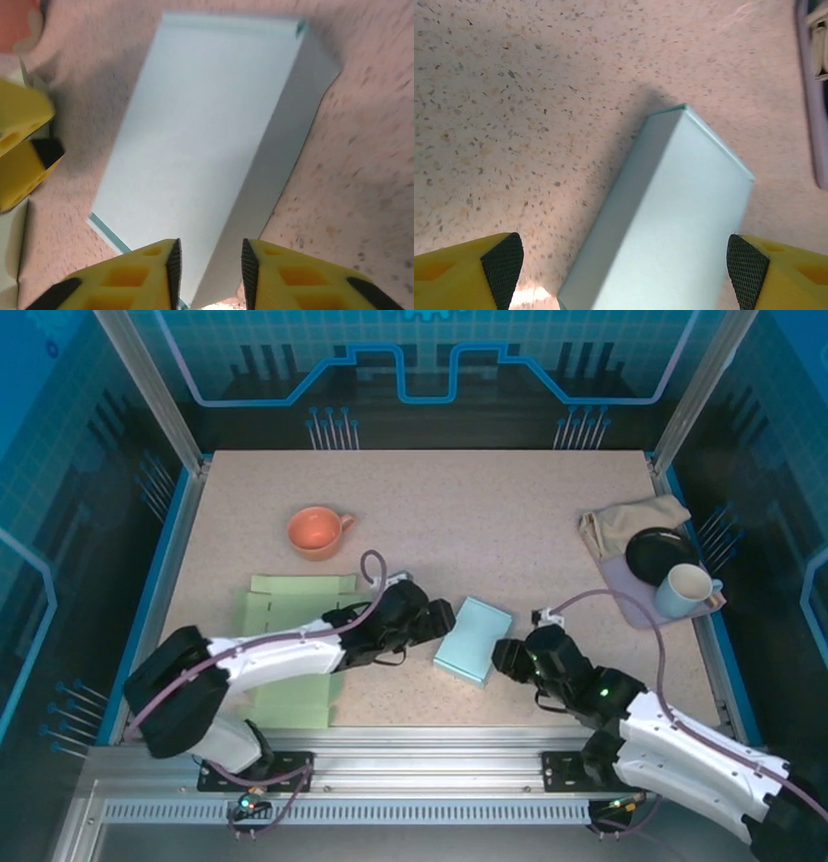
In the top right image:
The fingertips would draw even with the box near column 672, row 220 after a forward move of 6cm.
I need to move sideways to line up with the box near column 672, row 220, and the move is 3cm right.
